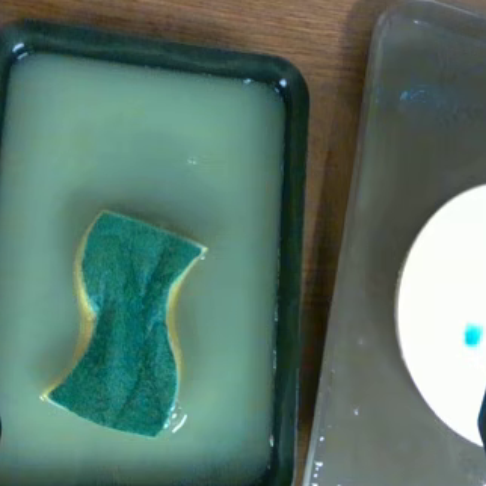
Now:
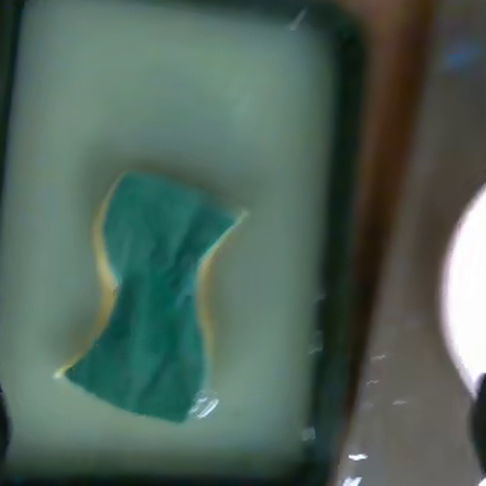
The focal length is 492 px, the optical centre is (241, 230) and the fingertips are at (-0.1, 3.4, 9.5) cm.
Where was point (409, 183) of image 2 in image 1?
[356, 215]
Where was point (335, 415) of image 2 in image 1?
[294, 423]
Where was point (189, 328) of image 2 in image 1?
[160, 350]
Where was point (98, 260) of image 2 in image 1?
[78, 292]
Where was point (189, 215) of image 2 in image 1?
[157, 249]
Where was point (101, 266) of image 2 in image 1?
[81, 297]
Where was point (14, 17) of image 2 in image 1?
[3, 78]
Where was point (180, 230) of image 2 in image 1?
[150, 263]
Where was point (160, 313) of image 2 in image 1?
[134, 338]
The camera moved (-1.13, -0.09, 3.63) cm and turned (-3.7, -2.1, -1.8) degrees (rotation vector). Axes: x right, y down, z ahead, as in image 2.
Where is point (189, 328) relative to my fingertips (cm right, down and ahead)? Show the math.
In image 1: (160, 350)
Lens distortion: small, but the shift is too small to rely on once the turn is undone
Depth ≈ 25.0 cm
Right of the camera = (x - centre x) · depth / focal length = (189 - 241) · 25.0 / 492 = -2.6 cm
Down from the camera = (y - centre y) · depth / focal length = (328 - 230) · 25.0 / 492 = 5.0 cm
From the fingertips = (right, down, depth) - fingertips = (-2.6, 5.0, 25.0) - (-0.1, 3.4, 9.5) = (-2.5, 1.6, 15.5) cm
Between the fingers? no
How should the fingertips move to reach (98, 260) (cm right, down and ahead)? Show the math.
In image 1: (78, 292)
Lens distortion: small
Corrected for the turn = (78, 292) rotated by (3.7, 2.1, 1.8) degrees = (97, 255)
Parallax in y = 255 - 260 = -5 px, too small to triangulate
Depth ≈ 24.7 cm
Right of the camera = (x - centre x) · depth / focal length = (98 - 241) · 24.7 / 492 = -7.2 cm
Down from the camera = (y - centre y) · depth / focal length = (260 - 230) · 24.7 / 492 = 1.5 cm
From the fingertips = (right, down, depth) - fingertips = (-7.2, 1.5, 24.7) - (-0.1, 3.4, 9.5) = (-7.1, -1.9, 15.2) cm
Between the fingers? no
